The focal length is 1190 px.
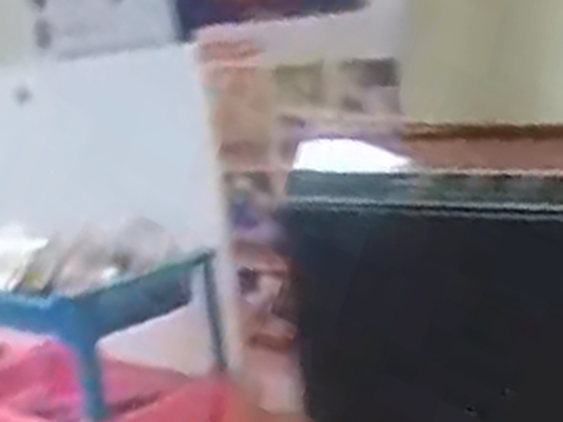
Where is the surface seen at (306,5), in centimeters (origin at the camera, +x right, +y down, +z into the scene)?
(2.6, -22.1, 131.0)

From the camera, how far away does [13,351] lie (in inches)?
54.70

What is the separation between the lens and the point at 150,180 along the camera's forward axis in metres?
1.987

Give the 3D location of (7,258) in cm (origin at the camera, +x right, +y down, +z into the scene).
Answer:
(-31.3, 5.4, 134.2)

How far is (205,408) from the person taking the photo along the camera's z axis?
1281mm

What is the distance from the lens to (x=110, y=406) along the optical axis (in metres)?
1.182

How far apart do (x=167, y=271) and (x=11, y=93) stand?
1.826 feet

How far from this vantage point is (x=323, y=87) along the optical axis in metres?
1.261

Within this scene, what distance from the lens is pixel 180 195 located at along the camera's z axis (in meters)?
2.051

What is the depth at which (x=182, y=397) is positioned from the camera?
1252 millimetres

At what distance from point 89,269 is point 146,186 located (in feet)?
2.559

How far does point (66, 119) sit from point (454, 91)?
122.6 cm

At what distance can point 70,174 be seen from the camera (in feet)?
6.056

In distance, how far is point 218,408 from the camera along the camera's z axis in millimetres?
1296

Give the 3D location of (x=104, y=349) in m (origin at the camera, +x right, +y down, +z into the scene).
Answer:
(-0.172, 0.134, 1.145)

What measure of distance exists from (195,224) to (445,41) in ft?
4.924
